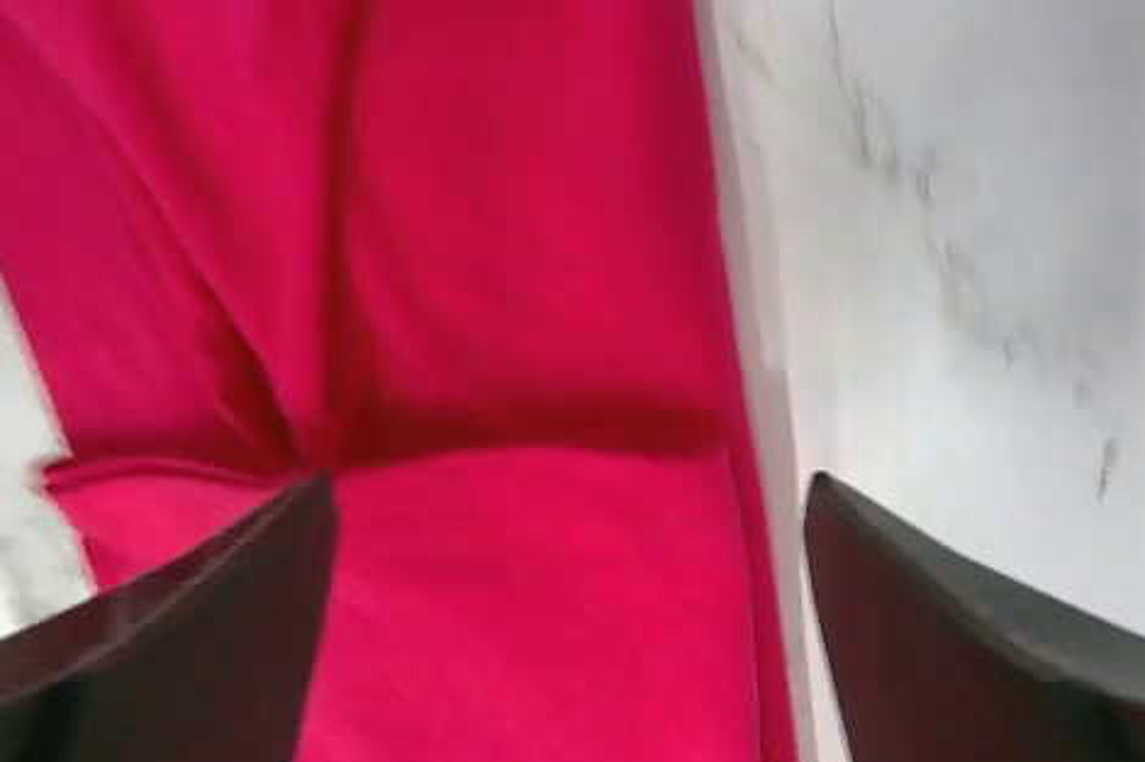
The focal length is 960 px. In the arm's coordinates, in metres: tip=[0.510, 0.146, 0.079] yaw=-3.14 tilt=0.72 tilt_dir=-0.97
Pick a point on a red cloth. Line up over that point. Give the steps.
Red cloth: pixel (317, 83)
Going straight down, the gripper lands at: (694, 398)
Error right in the image ~ -0.089 m
Error up in the image ~ 0.064 m
Image right, in the arm's axes = (cos(yaw), sin(yaw)) = (cos(-3.14), sin(-3.14)) = (-1.000, -0.002)
Image up, in the arm's axes = (-sin(yaw), cos(yaw)) = (0.002, -1.000)
Move = error right * image right + error up * image up = -0.089 * (-1.000, -0.002) + 0.064 * (0.002, -1.000) = (0.089, -0.064) m
New position = tip + move = (0.510, 0.146) + (0.089, -0.064) = (0.599, 0.082) m
Length of the move = sqrt(0.089**2 + (-0.064)**2) = 0.110 m
Lined up already (within 0.02 m)? 0.110 >= 0.02, so no
